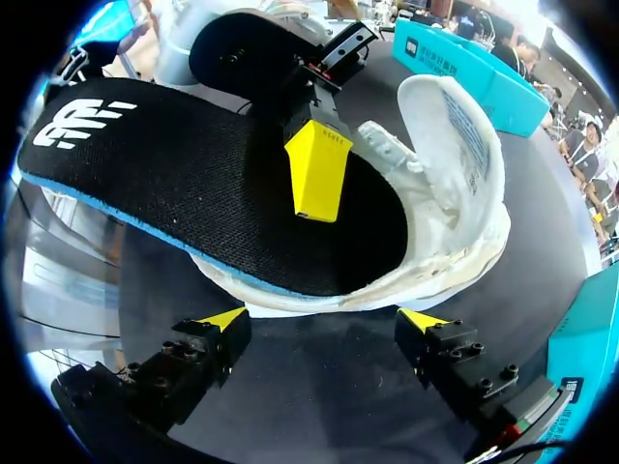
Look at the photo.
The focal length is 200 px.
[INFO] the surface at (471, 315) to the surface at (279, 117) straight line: 25.3 centimetres
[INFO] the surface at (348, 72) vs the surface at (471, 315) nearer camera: the surface at (348, 72)
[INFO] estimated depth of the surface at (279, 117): 10.7 centimetres
